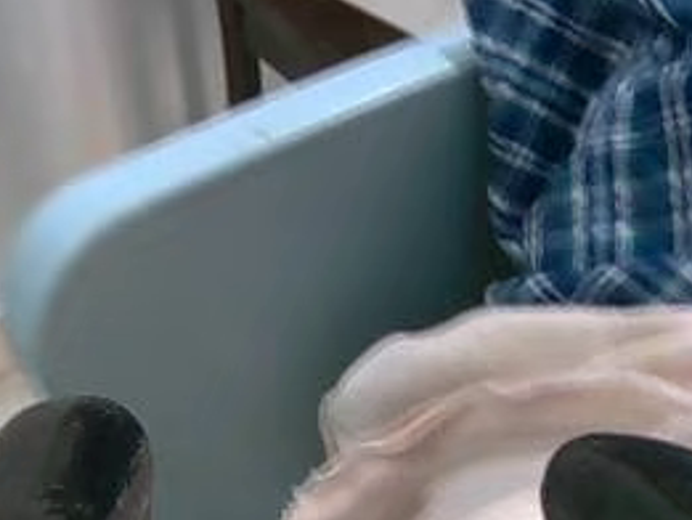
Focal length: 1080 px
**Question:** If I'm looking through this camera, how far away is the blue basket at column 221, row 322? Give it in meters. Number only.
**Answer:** 0.318

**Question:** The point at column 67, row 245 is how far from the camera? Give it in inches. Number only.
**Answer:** 11.1

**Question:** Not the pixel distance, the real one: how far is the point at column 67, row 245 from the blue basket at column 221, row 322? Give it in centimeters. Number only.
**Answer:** 5.6

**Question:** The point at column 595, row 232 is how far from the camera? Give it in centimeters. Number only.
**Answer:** 27.9

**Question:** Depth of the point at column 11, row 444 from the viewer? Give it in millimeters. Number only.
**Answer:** 86

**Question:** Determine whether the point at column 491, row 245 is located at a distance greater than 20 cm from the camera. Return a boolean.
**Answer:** true

